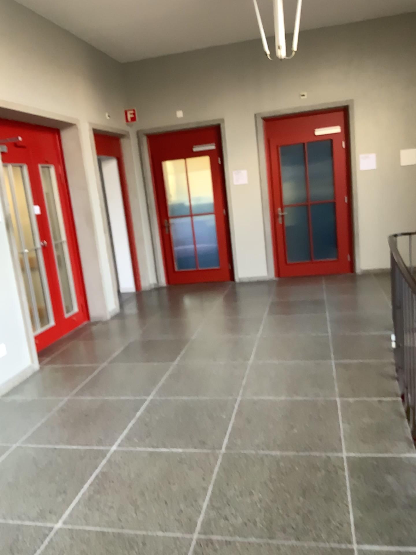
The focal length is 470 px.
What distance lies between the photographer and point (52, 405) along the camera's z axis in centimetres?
357

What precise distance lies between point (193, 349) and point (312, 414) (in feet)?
5.38

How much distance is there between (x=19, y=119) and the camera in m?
4.59

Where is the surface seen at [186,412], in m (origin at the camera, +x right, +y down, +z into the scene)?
(-0.16, 0.95, 3.25)

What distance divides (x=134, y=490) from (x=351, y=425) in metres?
1.36

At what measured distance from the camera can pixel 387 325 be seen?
4574mm

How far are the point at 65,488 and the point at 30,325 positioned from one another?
2.15m

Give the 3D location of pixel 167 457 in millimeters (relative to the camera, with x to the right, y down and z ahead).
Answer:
(-246, 1062, 2723)

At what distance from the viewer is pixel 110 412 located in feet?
11.0

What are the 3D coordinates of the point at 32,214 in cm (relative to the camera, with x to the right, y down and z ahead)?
(-186, -65, 491)

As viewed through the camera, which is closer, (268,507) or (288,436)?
(268,507)

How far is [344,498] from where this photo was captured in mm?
2236

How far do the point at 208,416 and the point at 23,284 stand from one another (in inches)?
92.2

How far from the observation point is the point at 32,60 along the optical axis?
4535 millimetres

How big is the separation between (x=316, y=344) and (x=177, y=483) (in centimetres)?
218

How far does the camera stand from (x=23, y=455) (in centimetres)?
291

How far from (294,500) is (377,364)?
1.78 metres

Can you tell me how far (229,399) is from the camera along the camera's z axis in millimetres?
3375

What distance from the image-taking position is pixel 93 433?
3086 millimetres
